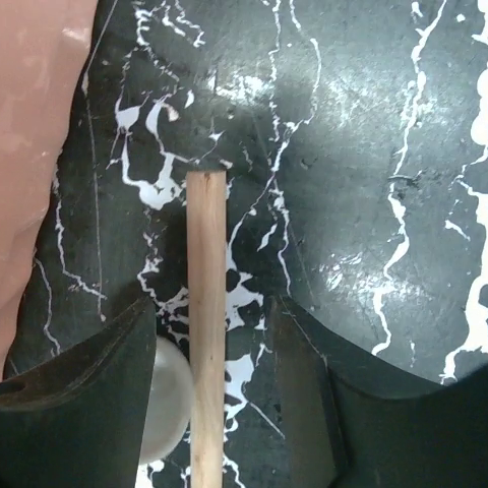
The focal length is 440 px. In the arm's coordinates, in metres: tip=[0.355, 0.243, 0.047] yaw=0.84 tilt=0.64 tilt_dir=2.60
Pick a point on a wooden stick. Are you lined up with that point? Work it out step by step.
Wooden stick: at (206, 234)
Going straight down, the gripper lands at: (202, 287)
Gap right in the picture ~ 0.002 m
Gap up in the picture ~ 0.020 m
Picture right, in the arm's axes = (cos(yaw), sin(yaw)) = (cos(0.84), sin(0.84)) = (0.667, 0.745)
Picture up, in the arm's axes = (-sin(yaw), cos(yaw)) = (-0.745, 0.667)
Move = gap right * picture right + gap up * picture up = 0.002 * (0.667, 0.745) + 0.020 * (-0.745, 0.667) = (-0.014, 0.015) m
Target = tip + move = (0.355, 0.243) + (-0.014, 0.015) = (0.341, 0.258) m
Distance to move = sqrt((-0.014)**2 + 0.015**2) = 0.021 m
Lined up (within 0.02 m)? 0.021 >= 0.02, so no
